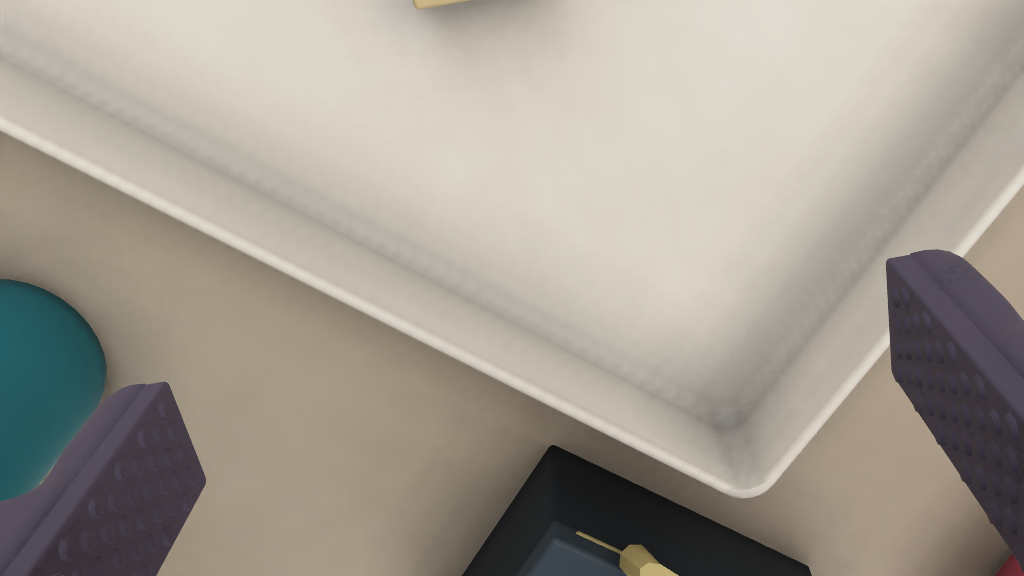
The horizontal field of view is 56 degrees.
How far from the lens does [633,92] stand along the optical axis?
0.333m

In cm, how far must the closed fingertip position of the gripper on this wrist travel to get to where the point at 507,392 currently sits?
23.9

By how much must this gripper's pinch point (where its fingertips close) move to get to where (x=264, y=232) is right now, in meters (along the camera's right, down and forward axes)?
(-0.084, -0.032, 0.169)

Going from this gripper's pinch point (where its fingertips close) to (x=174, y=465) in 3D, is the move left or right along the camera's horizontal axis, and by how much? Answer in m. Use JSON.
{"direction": "left", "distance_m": 0.055}

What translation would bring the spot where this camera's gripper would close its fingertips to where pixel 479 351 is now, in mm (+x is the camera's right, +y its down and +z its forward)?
(-13, 8, 179)

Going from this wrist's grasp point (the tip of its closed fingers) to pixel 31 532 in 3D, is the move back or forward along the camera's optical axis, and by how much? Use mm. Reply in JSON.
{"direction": "back", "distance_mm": 33}

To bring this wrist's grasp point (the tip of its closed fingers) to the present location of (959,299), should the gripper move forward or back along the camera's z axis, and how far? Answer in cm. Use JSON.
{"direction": "back", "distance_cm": 2.7}

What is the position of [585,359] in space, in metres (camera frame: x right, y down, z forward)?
(0.028, 0.027, 0.370)

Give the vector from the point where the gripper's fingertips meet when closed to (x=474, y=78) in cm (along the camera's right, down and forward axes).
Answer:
(-1.5, -8.5, 18.0)

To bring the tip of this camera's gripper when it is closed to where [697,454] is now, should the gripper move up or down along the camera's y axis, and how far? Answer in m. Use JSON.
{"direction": "down", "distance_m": 0.047}

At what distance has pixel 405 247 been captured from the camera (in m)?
0.358

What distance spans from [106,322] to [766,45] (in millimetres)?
268

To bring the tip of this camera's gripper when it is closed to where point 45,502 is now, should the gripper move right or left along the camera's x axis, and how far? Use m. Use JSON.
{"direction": "left", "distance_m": 0.062}

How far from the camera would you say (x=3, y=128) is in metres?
0.297

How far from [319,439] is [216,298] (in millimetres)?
73

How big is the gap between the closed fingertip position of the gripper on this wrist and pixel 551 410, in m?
0.244

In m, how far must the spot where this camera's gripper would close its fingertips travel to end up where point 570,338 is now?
0.220

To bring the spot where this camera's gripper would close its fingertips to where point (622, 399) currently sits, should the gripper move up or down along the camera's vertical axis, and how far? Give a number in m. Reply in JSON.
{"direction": "down", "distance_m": 0.027}

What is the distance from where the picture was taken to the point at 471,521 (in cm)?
41.7
